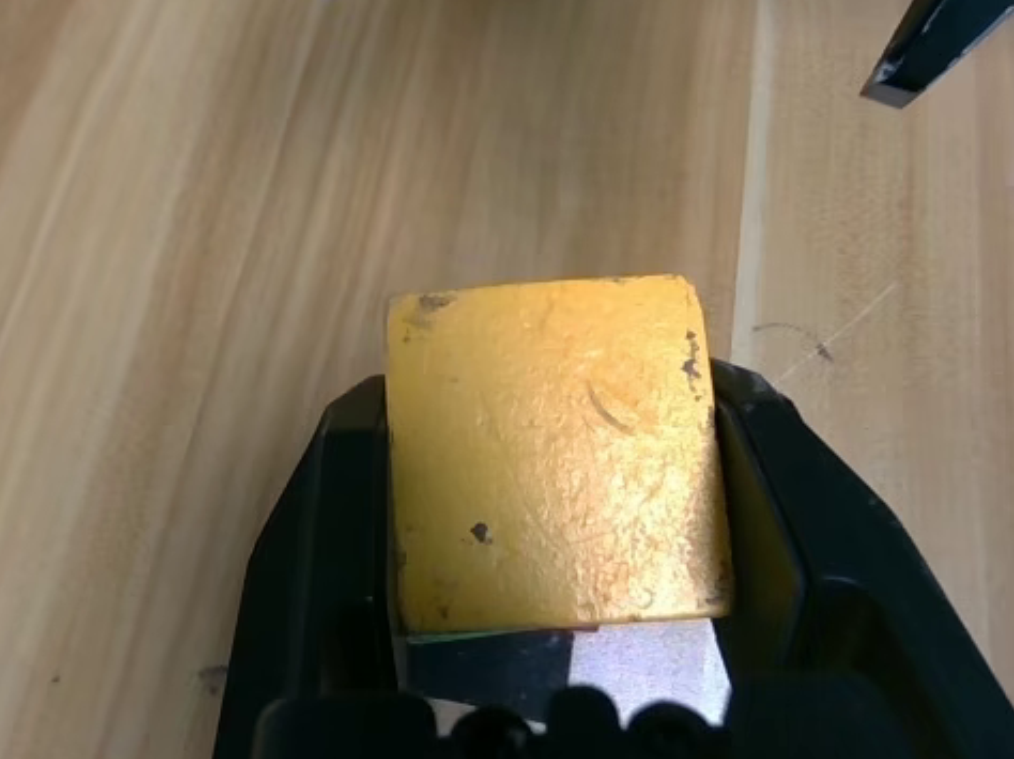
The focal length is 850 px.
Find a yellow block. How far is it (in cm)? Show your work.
Location: (555, 447)
Edges: (542, 285), (568, 626)
Apparent span = √((568 - 542)² + (626 - 285)²) = 342 px
Actual span ≈ 4.4 cm
Distance = focal length · actual span / apparent span = 850 · 4.4 / 342 = 10.9 cm
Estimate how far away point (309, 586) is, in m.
0.086
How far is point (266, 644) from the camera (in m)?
0.081
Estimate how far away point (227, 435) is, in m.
0.222
